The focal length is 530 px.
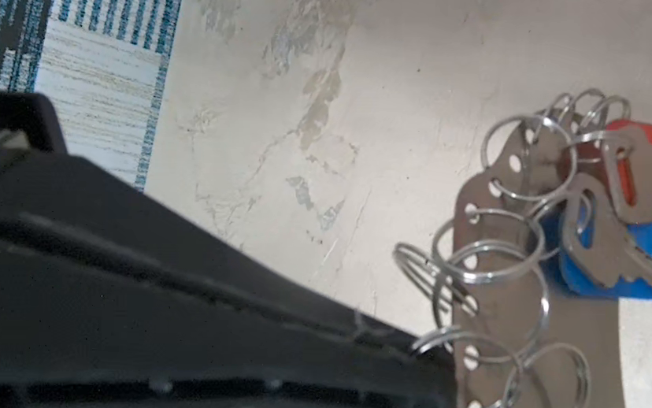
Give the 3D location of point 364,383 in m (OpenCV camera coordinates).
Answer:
(0.007, 0.027, 0.088)

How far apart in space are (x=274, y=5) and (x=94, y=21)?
0.300m

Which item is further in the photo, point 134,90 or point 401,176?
point 134,90

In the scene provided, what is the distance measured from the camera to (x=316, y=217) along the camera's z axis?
1.213ft

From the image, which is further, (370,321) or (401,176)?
(401,176)

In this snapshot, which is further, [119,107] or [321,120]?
[119,107]

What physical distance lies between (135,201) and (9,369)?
0.034 meters

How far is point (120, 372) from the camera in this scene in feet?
0.262

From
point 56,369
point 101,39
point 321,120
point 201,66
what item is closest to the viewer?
point 56,369

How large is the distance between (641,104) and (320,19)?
260mm

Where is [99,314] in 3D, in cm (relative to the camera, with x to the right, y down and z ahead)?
(-2.9, 1.4, 8.5)

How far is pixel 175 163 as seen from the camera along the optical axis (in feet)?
1.954

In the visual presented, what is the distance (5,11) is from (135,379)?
25.87 inches

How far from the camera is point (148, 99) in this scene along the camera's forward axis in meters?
0.715

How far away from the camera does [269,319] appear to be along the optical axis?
0.310 feet

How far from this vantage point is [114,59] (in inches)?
27.24

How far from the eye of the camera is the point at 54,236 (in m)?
0.094

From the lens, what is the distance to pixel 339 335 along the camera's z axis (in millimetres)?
94

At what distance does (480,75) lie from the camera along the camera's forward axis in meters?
0.260

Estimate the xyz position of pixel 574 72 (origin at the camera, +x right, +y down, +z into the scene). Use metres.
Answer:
(0.108, -0.054, 0.214)

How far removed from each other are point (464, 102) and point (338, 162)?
0.360 ft

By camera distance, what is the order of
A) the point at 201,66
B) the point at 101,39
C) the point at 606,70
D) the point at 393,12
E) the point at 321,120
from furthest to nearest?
the point at 101,39, the point at 201,66, the point at 321,120, the point at 393,12, the point at 606,70
